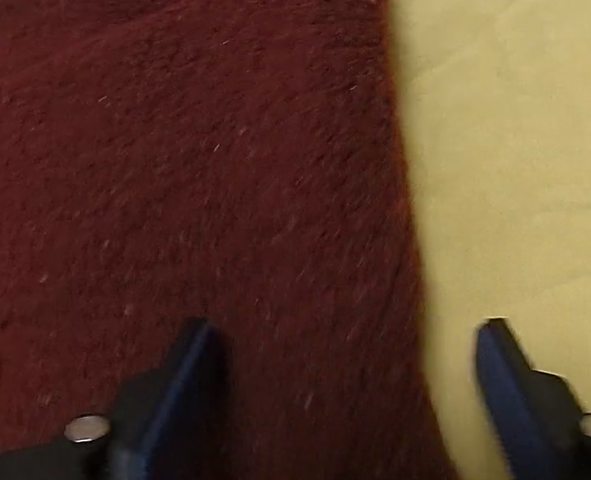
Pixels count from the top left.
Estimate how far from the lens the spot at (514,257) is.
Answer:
5.0 inches
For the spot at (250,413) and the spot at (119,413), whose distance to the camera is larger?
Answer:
The spot at (250,413)
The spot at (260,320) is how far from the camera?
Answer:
4.6 inches
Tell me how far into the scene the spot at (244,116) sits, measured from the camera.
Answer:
4.9 inches
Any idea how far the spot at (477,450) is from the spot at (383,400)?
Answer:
1.4 inches
